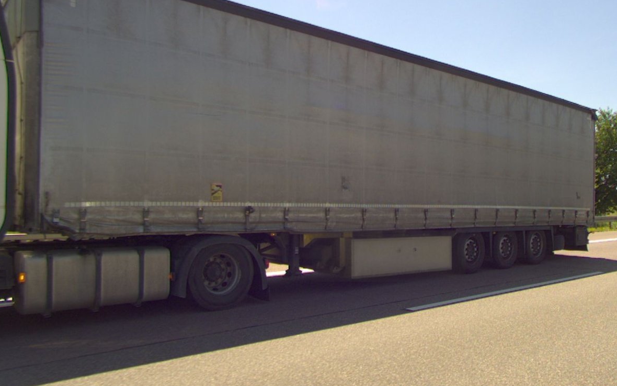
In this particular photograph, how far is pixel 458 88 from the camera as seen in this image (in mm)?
10191

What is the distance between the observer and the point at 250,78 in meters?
7.41

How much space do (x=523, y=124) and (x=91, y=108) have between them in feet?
30.0

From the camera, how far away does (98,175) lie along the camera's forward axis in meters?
6.25

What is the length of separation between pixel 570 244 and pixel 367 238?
6915 millimetres

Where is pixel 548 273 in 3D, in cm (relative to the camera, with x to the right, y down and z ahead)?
(488, 157, 1018)

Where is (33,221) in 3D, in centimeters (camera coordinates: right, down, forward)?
(-295, 30, 586)

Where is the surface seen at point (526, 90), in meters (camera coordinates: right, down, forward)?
(5.05, -2.27, 11.66)

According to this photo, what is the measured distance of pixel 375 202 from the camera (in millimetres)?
8782

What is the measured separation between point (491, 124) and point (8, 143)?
8.74 metres

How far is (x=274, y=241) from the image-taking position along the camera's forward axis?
9.90m

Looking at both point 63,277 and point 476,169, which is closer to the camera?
point 63,277

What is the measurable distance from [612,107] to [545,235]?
31.8 metres

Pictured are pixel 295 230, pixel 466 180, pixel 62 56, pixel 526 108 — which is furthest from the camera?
pixel 526 108

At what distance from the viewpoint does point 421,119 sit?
9.52m

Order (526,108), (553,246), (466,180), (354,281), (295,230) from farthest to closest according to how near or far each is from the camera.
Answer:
1. (553,246)
2. (526,108)
3. (466,180)
4. (354,281)
5. (295,230)

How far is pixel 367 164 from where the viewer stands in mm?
8738

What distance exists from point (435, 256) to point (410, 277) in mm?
627

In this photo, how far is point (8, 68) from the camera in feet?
19.0

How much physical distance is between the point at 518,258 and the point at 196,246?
749cm

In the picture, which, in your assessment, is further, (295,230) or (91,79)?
(295,230)

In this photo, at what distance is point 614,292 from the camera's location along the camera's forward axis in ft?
26.2

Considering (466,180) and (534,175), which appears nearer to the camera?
(466,180)
